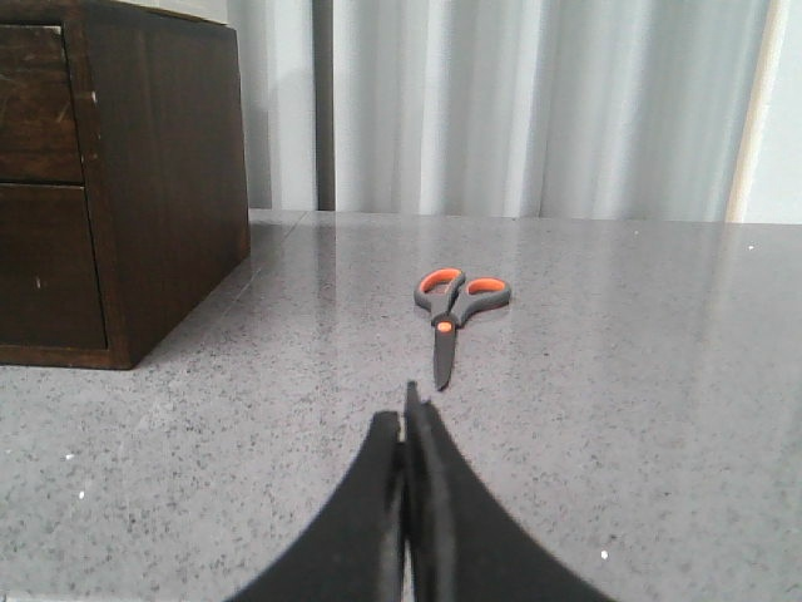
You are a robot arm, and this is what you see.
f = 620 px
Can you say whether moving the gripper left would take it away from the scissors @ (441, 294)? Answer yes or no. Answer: yes
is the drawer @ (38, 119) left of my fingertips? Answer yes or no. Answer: yes
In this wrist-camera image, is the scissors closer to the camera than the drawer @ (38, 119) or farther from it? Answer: farther
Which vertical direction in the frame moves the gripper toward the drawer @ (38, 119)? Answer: up
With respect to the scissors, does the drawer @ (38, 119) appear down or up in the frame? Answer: up
